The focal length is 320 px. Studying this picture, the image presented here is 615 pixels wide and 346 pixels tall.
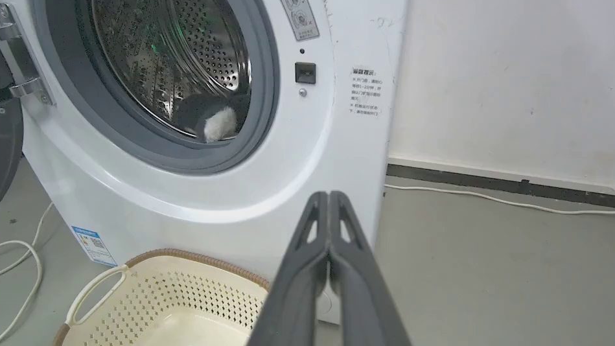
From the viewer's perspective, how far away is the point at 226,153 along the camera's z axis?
1.428ft

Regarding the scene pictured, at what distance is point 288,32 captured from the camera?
325 millimetres

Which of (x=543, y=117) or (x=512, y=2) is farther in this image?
(x=543, y=117)

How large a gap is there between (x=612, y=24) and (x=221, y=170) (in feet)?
2.752

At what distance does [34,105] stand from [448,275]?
2.699ft

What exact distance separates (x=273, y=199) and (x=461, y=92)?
60.5 centimetres

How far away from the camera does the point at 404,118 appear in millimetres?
875

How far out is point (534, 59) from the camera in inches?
27.59

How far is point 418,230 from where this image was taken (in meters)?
0.800

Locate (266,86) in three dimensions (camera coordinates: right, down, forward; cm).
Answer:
(-4.6, -9.7, 36.2)

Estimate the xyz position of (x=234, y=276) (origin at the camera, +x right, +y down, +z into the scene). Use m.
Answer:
(-0.125, 0.178, 0.541)

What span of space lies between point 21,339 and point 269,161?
2.085 ft

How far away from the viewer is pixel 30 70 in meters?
0.458

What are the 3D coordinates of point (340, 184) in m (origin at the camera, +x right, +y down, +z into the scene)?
(0.040, 0.014, 0.384)

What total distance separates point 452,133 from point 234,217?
2.138 feet

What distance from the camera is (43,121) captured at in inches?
19.73

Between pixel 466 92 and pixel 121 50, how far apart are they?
29.61 inches

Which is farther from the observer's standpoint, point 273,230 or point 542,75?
point 542,75

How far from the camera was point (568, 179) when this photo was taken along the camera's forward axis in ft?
2.685

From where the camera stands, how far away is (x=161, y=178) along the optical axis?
1.671 feet

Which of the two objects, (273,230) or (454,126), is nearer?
(273,230)

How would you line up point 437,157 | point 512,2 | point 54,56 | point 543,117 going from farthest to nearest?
point 437,157, point 543,117, point 512,2, point 54,56

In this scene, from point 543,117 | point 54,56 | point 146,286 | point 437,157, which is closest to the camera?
point 54,56
